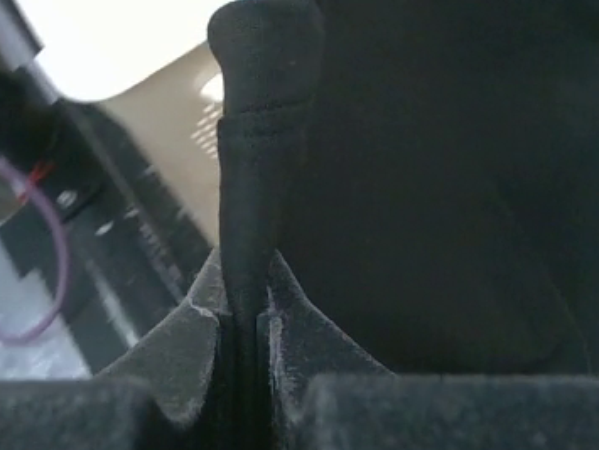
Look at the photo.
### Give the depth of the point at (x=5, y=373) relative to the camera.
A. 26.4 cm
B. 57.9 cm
B

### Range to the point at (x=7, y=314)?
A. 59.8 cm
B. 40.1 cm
A

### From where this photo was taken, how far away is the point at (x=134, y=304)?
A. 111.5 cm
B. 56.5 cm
B

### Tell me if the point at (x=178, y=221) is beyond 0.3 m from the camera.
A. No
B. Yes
B

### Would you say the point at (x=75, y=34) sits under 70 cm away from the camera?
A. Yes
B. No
A

